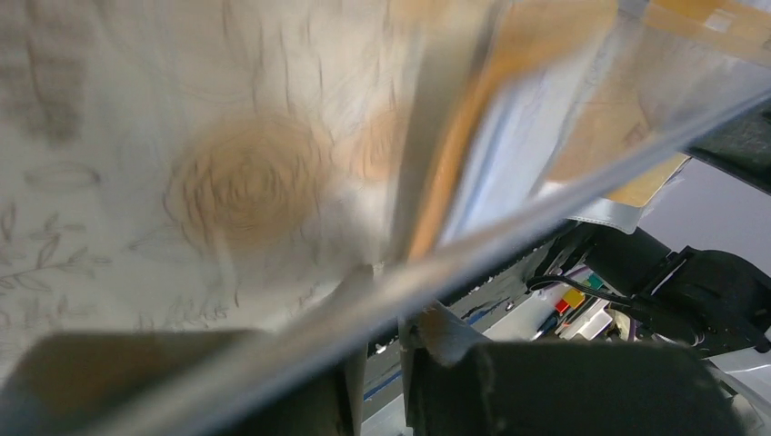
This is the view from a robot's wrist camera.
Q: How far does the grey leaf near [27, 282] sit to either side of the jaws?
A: 2.5 inches left
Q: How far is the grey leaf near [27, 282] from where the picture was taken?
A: 2.8 inches
